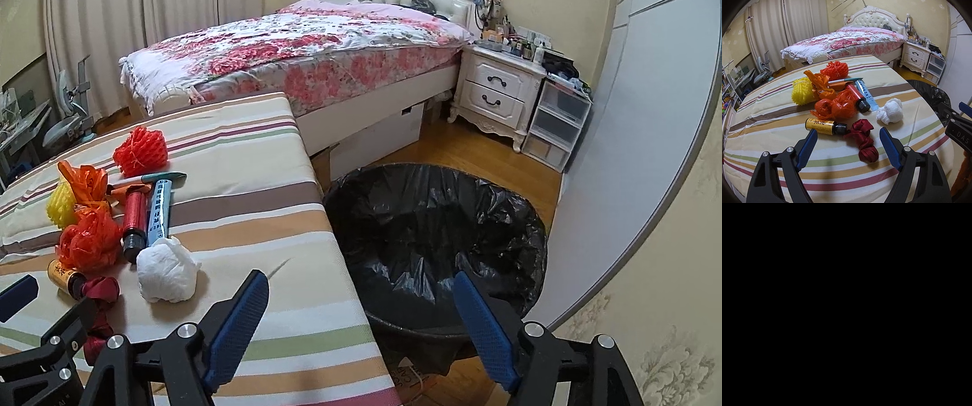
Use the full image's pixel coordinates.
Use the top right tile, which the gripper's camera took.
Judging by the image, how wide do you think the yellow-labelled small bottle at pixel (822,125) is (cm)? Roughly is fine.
Roughly 2 cm.
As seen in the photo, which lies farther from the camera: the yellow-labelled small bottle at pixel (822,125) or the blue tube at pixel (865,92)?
The blue tube is deeper.
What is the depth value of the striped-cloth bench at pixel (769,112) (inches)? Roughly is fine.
It's roughly 8 in from the lens.
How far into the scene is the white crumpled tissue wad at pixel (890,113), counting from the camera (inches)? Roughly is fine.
Approximately 6 in.
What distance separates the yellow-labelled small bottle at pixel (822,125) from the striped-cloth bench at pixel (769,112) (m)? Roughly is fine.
Around 0.20 m, point to point.
